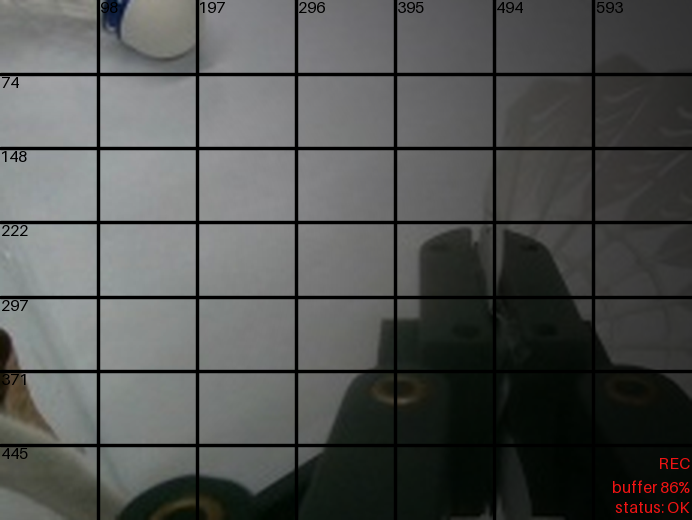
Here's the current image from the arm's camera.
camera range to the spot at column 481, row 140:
199 millimeters
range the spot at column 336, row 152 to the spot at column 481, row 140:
45 millimeters
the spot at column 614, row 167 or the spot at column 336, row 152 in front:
the spot at column 614, row 167
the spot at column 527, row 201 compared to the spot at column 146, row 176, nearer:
the spot at column 527, row 201
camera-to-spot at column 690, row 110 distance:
128 millimeters
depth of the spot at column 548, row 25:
234 millimeters
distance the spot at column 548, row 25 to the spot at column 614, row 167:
113 millimeters
